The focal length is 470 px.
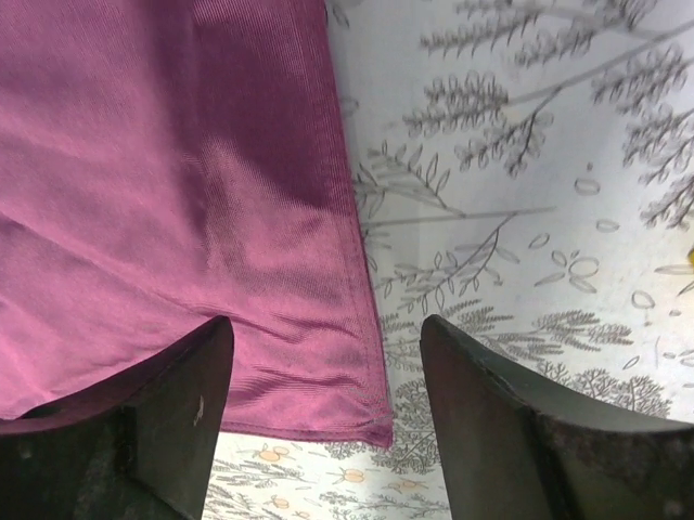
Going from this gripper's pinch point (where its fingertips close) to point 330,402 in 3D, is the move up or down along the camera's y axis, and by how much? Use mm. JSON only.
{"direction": "down", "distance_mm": 43}

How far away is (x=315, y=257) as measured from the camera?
154mm

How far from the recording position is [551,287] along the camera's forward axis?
0.497ft

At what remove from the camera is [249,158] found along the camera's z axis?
0.133m

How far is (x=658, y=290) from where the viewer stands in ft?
0.483

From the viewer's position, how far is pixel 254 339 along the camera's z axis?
0.186 m

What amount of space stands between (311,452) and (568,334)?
0.144m

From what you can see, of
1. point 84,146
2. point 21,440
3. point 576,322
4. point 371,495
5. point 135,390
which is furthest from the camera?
point 371,495

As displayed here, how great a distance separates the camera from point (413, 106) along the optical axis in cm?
11.8

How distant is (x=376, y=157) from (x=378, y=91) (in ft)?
0.060

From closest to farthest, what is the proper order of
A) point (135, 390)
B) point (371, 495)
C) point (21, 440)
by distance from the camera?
point (21, 440)
point (135, 390)
point (371, 495)

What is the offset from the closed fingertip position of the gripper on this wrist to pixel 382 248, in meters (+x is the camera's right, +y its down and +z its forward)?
(0.018, -0.024, 0.000)

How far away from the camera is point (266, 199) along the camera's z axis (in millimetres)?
142

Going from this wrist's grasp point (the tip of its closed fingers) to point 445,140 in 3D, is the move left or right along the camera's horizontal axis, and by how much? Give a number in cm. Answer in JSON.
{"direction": "right", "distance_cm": 3.2}

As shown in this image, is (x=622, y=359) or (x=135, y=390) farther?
(x=622, y=359)

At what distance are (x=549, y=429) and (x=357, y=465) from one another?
0.202 metres

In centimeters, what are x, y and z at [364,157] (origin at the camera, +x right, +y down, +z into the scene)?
(0.5, -2.8, 13.0)

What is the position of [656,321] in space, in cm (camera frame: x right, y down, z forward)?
(10.1, 2.0, 15.5)

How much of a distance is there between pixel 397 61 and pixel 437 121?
0.060 feet

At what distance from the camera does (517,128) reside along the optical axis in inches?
4.69

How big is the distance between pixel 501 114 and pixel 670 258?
0.070 m

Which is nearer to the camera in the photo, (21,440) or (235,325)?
(21,440)

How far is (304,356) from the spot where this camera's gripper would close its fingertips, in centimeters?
4.5

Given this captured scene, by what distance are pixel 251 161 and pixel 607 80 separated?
0.092 meters

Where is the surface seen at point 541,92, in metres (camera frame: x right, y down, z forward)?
(0.046, -0.040, 0.113)

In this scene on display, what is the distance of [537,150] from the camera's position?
0.122m
